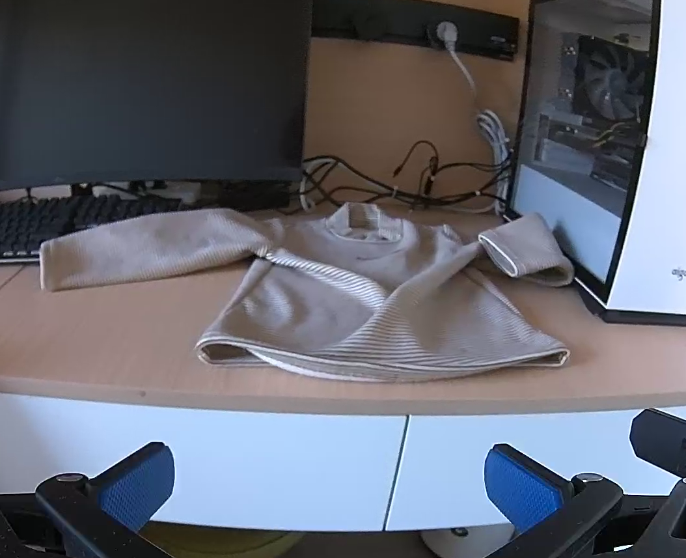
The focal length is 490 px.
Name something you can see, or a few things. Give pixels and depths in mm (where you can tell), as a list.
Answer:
- long sleeve (151, 249): 554 mm
- keyboard (1, 229): 565 mm
- shirt (366, 297)
- cables (427, 184)
- table (66, 343): 399 mm

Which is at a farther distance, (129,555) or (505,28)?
(505,28)

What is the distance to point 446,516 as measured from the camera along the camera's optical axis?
44.0 cm

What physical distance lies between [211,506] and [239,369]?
0.490 ft

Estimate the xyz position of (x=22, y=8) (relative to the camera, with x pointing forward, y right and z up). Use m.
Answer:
(0.514, -0.458, 0.413)

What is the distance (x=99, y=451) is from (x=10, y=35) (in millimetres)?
606

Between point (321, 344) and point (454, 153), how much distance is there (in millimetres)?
564

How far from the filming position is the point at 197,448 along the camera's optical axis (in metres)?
0.380

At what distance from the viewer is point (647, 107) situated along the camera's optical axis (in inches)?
16.70

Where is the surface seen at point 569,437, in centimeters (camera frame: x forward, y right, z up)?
(40.4, 21.4, -14.4)

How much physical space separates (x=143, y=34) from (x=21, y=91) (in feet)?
0.669

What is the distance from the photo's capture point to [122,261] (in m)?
0.536

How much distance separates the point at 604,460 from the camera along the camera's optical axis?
1.374ft

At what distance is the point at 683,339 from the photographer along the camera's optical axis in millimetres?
504

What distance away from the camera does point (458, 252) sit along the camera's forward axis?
56.4 cm

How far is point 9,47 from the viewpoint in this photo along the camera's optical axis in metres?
0.531

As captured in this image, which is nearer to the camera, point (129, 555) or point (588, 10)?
point (129, 555)

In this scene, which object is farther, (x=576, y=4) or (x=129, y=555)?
(x=576, y=4)
